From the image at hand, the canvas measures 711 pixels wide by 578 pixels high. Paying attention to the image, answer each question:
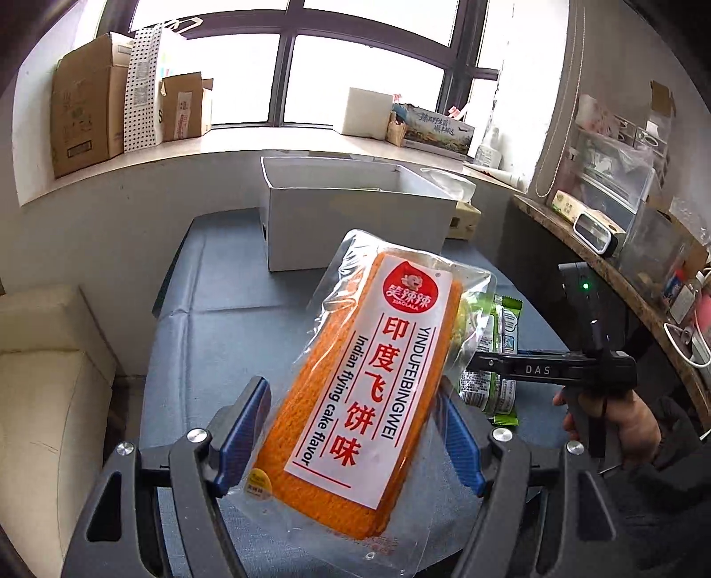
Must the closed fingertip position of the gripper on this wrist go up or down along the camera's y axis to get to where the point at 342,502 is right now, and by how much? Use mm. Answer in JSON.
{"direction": "down", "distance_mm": 30}

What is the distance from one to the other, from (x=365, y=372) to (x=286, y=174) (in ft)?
1.54

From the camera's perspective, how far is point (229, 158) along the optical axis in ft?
1.42

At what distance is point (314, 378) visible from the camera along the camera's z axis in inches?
4.14

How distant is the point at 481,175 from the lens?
69.3cm

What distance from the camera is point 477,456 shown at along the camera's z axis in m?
0.07

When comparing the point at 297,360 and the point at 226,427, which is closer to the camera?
the point at 226,427

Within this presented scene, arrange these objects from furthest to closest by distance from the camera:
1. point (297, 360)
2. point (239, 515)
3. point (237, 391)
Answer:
point (297, 360) → point (237, 391) → point (239, 515)

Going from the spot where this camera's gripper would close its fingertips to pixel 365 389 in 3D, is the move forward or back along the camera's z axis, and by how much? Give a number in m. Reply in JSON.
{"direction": "back", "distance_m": 0.030}

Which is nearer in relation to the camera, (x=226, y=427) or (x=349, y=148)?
(x=226, y=427)

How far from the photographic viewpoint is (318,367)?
0.11 meters

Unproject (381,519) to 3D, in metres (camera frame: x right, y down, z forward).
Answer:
(0.010, 0.071, 0.071)

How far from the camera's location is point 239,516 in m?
0.14

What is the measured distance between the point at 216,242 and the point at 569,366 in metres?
0.49

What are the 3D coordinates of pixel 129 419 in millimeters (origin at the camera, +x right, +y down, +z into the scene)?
(-731, 368, 628)

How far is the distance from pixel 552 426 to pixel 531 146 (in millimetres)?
844

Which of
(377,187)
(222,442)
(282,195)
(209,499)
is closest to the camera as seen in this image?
(209,499)

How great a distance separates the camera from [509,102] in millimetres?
635

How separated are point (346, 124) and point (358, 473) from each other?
3.149 ft

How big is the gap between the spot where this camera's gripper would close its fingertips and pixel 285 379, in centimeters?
13.6

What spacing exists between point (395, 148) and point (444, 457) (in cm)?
78.9

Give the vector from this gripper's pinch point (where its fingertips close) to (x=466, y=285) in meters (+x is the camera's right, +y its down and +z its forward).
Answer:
(0.062, -0.047, 0.006)

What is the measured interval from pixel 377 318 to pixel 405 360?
2.3cm

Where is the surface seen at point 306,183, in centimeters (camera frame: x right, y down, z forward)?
(-8.5, -24.2, 48.8)

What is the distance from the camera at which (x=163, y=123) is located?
520 millimetres

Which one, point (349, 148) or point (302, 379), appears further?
point (349, 148)

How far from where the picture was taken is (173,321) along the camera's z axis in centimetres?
26.9
